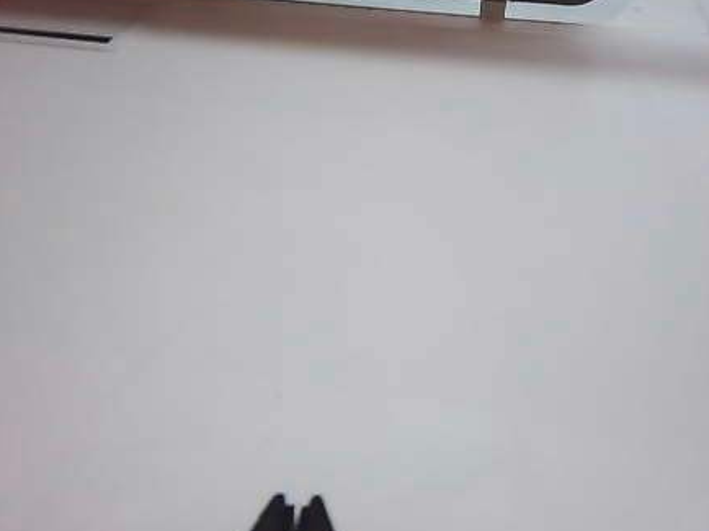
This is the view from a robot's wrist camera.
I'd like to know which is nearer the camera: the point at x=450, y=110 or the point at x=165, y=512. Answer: the point at x=165, y=512
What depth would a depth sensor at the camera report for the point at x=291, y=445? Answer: approximately 30.6 cm
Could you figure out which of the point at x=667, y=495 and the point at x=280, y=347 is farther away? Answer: the point at x=280, y=347
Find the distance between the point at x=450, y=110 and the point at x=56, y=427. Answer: approximately 34.9 cm
